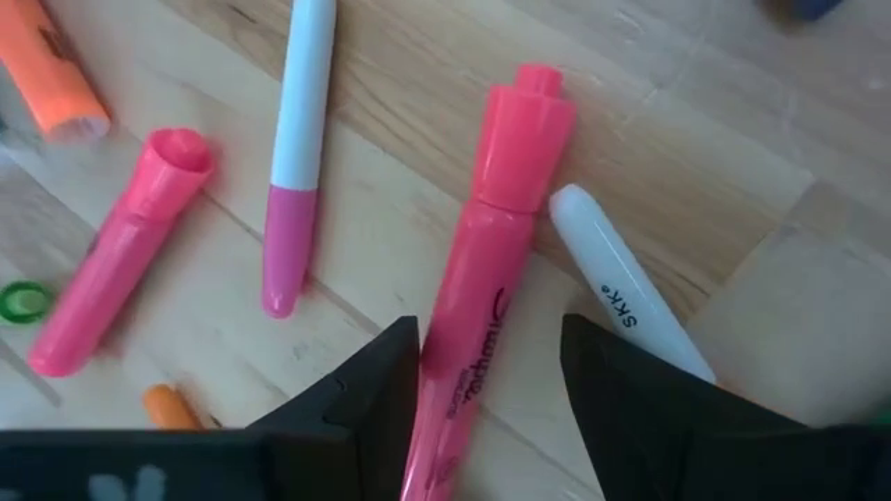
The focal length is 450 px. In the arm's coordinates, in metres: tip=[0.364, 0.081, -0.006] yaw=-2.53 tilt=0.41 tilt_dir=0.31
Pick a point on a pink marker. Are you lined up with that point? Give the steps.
Pink marker: at (490, 265)
Going straight down, the gripper lands at: (490, 330)
Error right in the picture ≈ 0.002 m
Error up in the picture ≈ 0.019 m
Picture right, in the arm's axes = (cos(yaw), sin(yaw)) = (cos(-2.53), sin(-2.53)) = (-0.819, -0.574)
Picture up, in the arm's axes = (-sin(yaw), cos(yaw)) = (0.574, -0.819)
Move = error right × picture right + error up × picture up = 0.002 × (-0.819, -0.574) + 0.019 × (0.574, -0.819) = (0.009, -0.017) m
Target = tip + move = (0.364, 0.081) + (0.009, -0.017) = (0.373, 0.064) m
Distance to move = √(0.009² + (-0.017)²) = 0.019 m
Lined up (within 0.02 m)? 0.019 < 0.02, so yes
